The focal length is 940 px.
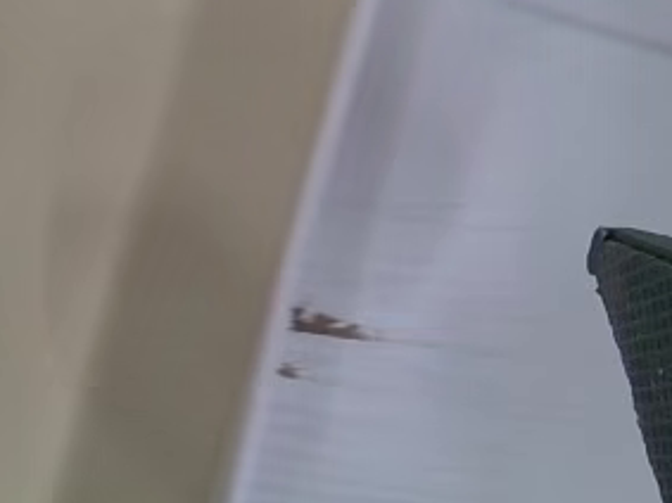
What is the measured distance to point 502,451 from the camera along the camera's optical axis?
0.453 ft

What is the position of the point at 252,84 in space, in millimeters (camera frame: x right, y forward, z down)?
(-12, 134, -24)

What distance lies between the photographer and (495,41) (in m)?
0.139

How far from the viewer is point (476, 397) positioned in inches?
5.42

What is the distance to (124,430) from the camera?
12.9cm

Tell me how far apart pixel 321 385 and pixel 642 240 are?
0.051 metres

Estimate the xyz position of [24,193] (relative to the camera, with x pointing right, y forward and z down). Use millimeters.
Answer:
(-43, 127, -8)

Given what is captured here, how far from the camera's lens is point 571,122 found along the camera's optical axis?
0.142 meters

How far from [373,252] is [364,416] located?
0.075 ft

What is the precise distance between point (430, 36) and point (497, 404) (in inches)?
2.09

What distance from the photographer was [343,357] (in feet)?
0.439

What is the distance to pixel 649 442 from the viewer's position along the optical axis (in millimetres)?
98

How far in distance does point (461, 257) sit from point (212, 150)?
0.038 m

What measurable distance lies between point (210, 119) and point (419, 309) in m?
0.040

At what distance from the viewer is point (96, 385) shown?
0.420ft

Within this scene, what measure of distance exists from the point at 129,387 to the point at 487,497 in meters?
0.052

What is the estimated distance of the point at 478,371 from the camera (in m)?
0.138

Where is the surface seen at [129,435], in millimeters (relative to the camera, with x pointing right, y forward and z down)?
(-29, 129, 26)
